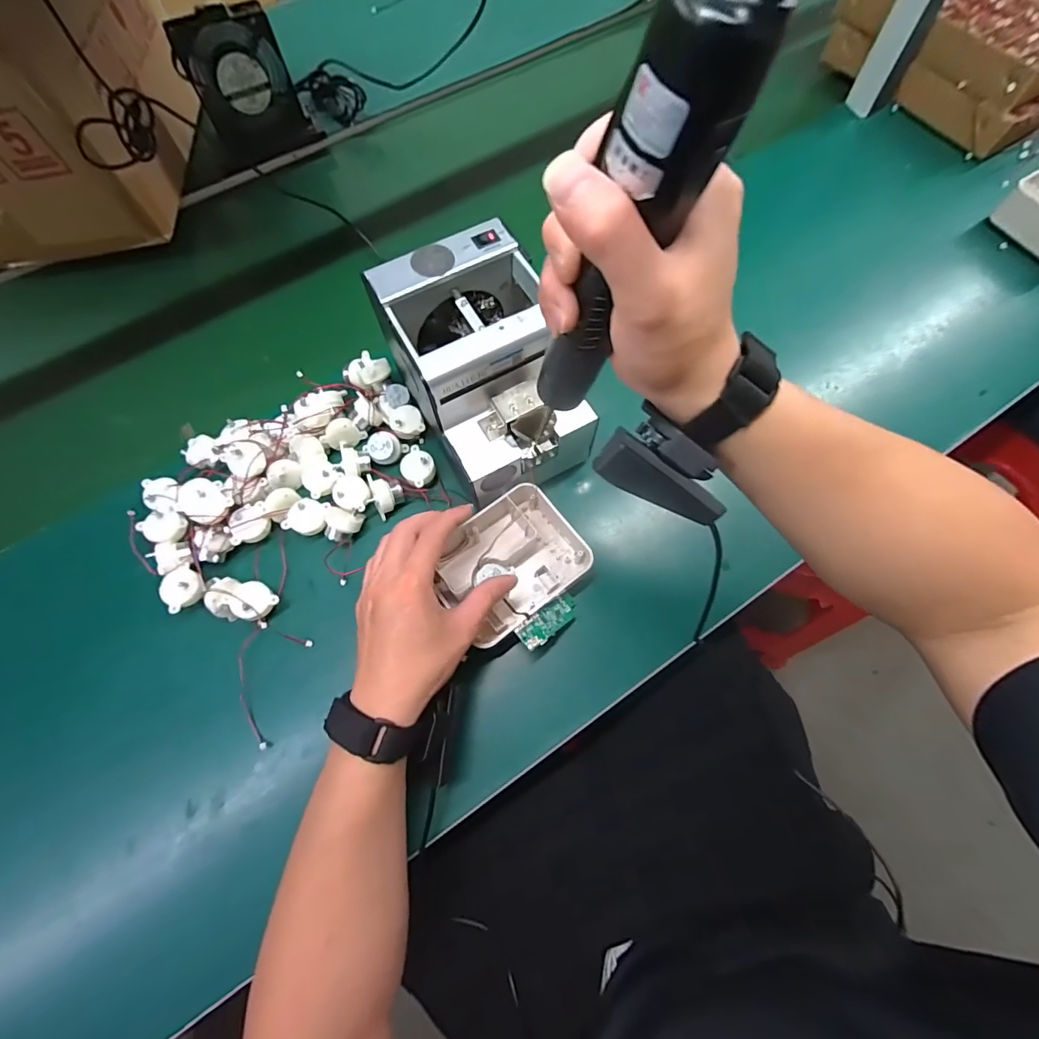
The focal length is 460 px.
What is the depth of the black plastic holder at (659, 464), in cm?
25.4
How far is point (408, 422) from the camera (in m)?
0.454
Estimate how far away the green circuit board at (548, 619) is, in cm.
39.4
